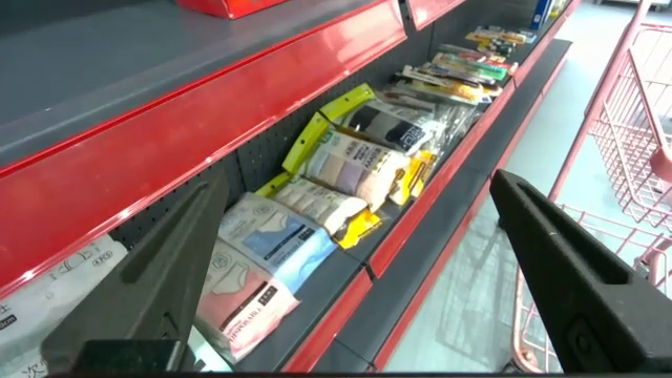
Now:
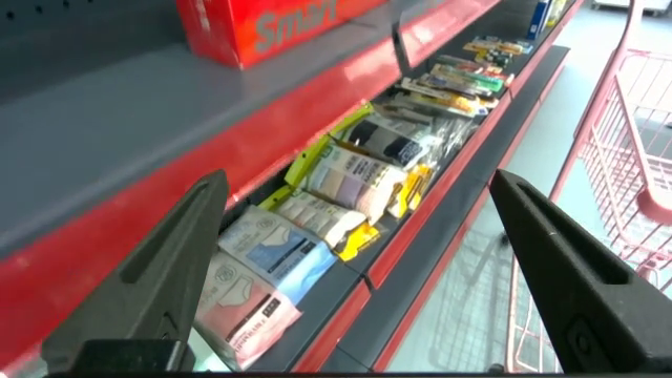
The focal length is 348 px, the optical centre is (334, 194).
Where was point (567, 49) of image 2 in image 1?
[569, 43]
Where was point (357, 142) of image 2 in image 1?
[357, 127]
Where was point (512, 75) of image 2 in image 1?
[516, 63]
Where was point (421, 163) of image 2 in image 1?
[424, 149]
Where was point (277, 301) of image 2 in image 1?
[274, 289]
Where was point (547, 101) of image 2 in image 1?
[549, 94]
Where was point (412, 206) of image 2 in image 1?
[414, 193]
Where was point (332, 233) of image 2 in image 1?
[332, 219]
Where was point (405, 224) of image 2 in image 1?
[408, 211]
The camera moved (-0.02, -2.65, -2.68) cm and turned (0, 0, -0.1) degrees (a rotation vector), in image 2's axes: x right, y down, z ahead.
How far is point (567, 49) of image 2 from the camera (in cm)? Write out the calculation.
In image 1: (569, 43)
Lens distortion: small
Without the rotation = (569, 43) rotated by (0, 0, 0.1) degrees = (569, 43)
Shift in y = 43 - 49 = -6 px, too small to triangulate
Estimated depth ≈ 225.8 cm
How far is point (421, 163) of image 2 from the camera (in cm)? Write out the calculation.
In image 1: (424, 149)
Lens distortion: small
Without the rotation = (424, 149) rotated by (0, 0, 0.1) degrees = (424, 149)
Shift in y = 149 - 163 = -14 px
Pixels from centre = 149 - 194 = -45 px
Depth = (focal length * move down - pixels from centre * move ahead) / shift = (348 * (-2.65) - (-45) * (-2.68)) / (-14) = (-922.2 - 120.6) / (-14) = -1042.8 / (-14) = 74.5 cm
